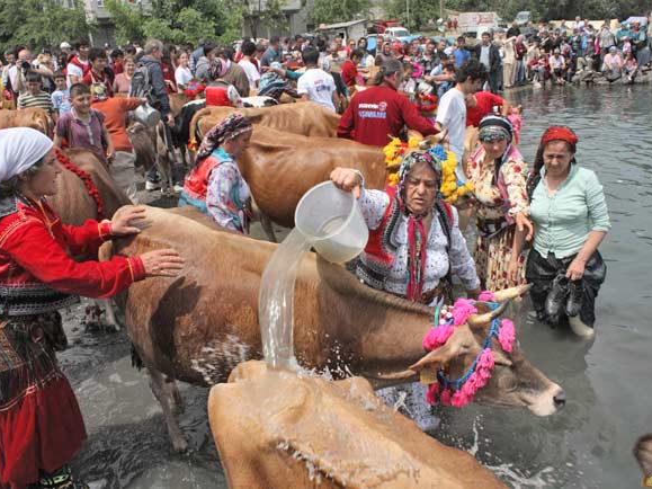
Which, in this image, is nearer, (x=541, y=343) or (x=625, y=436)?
(x=625, y=436)

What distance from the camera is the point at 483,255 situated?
5609mm

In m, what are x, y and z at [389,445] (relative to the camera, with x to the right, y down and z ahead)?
(0.17, 0.53, 1.60)

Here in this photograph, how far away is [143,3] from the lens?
49.9 metres

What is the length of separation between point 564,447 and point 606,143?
1007cm

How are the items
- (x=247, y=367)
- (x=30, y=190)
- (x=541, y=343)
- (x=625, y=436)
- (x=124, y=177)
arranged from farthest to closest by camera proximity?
1. (x=124, y=177)
2. (x=541, y=343)
3. (x=625, y=436)
4. (x=30, y=190)
5. (x=247, y=367)

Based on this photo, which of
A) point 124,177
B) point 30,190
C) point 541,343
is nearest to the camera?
point 30,190

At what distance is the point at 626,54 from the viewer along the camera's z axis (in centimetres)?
2321

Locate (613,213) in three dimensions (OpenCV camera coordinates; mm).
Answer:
(4056, -437, 8589)

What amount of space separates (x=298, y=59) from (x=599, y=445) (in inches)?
576

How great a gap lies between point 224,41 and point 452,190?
135ft

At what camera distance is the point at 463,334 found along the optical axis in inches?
122

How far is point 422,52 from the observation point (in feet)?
82.2

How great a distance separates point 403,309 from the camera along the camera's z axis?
11.0ft

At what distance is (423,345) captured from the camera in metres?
3.18

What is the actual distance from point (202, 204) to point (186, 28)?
40175mm

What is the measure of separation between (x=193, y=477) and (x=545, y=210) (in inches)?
132

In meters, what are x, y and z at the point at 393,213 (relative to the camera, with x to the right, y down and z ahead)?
(0.42, -0.19, 3.77)

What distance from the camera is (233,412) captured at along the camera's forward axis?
5.84 feet

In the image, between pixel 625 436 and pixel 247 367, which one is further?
pixel 625 436

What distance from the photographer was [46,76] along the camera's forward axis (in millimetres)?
11718

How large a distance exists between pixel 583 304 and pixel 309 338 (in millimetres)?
2966

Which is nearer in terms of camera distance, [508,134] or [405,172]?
[405,172]
